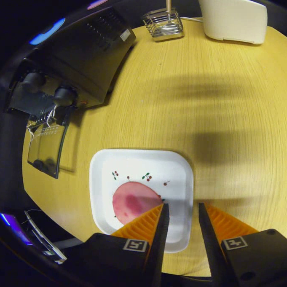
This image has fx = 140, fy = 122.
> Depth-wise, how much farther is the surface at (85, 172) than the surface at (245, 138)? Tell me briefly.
About 4.7 inches further away.
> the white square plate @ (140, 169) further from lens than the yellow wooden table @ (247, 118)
yes
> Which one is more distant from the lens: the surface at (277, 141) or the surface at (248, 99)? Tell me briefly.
Farther: the surface at (248, 99)
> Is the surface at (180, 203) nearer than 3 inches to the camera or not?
no
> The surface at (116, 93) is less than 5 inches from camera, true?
no
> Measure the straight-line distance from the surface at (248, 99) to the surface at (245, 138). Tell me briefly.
About 2.3 inches, straight-line.
